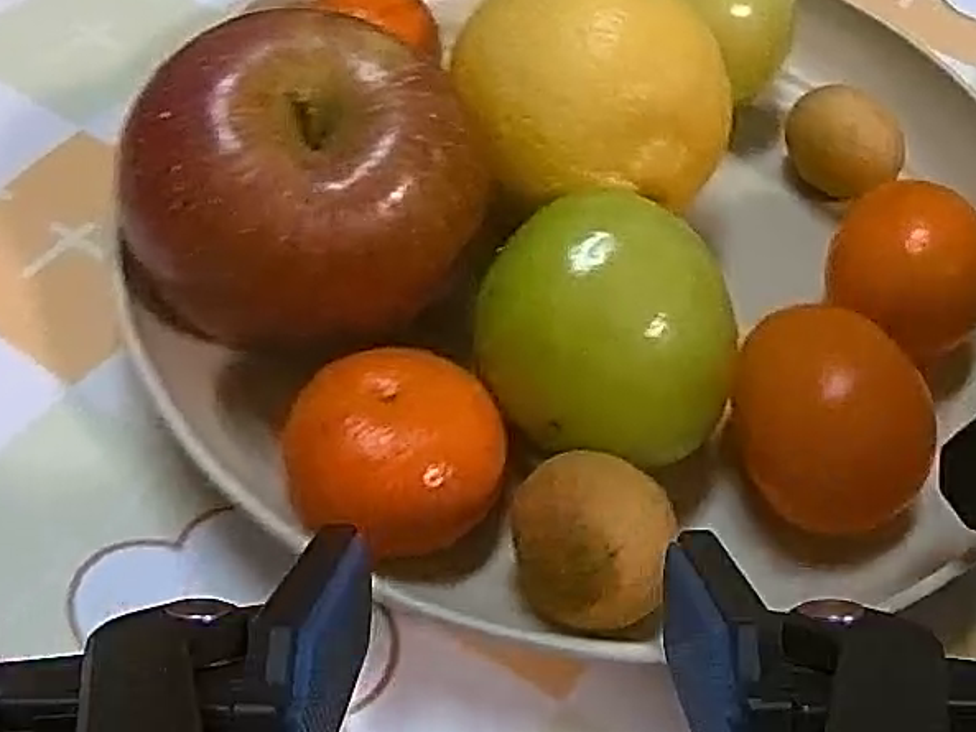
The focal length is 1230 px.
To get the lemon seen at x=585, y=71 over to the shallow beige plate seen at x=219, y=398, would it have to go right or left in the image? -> left
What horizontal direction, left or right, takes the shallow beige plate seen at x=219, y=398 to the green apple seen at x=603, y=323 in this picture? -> right
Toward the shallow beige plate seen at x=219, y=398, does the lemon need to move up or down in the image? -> down
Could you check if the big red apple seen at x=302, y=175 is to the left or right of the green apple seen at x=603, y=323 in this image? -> left
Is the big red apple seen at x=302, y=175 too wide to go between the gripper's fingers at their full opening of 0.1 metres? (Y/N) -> N
